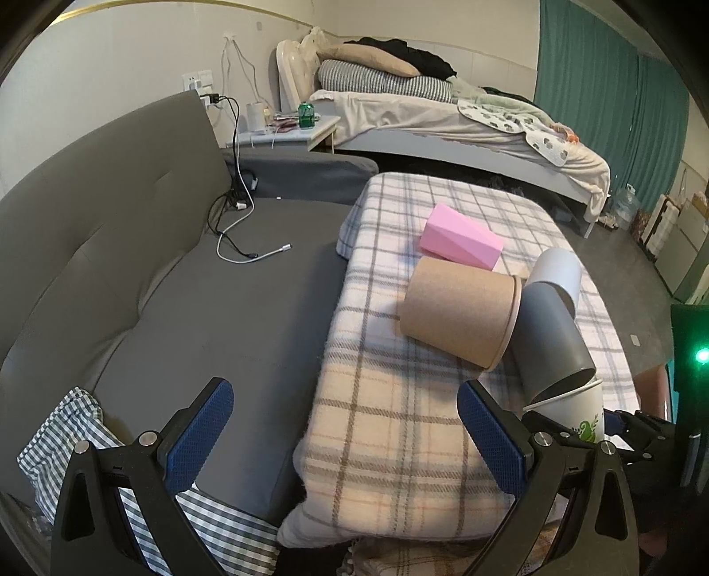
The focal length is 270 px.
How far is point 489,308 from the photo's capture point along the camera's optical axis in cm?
18.0

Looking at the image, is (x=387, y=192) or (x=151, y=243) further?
(x=151, y=243)

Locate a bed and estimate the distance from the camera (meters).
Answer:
(443, 120), 1.167 meters

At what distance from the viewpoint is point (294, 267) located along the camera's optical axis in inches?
24.66

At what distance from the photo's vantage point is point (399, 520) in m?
0.146

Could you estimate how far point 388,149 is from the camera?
1347 millimetres

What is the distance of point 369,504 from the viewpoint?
15.6 cm

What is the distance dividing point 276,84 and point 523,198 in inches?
57.32

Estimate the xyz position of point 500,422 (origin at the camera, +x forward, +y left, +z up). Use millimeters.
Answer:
(73, -52, -39)

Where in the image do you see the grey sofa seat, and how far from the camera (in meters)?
(231, 310), 0.544 meters

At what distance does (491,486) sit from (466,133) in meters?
1.581

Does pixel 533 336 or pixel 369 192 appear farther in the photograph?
pixel 369 192

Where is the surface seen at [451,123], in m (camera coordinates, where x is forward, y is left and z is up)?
(1.166, -0.584, 0.979)

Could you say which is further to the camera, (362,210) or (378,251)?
(362,210)

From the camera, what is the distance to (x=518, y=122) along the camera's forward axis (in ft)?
3.508

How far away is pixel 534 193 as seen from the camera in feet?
4.876

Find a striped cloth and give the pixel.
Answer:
[221,529]

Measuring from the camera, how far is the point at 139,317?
53.2cm

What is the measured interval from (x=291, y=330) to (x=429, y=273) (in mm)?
357

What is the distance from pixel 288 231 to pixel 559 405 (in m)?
0.716
